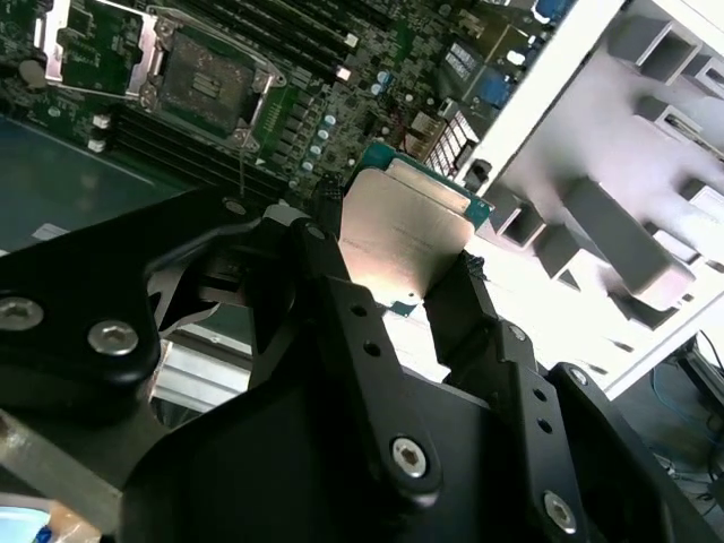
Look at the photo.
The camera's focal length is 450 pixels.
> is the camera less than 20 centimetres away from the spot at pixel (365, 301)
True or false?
True.
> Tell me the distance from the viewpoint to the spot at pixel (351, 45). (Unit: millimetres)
Around 295 millimetres.
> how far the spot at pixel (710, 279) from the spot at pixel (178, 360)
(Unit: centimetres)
Around 56.9 centimetres.
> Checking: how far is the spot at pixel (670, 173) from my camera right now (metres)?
Around 0.370 metres.
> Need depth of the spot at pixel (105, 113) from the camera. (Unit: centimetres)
Around 33.1 centimetres.
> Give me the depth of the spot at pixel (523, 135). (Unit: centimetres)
Around 19.5 centimetres.
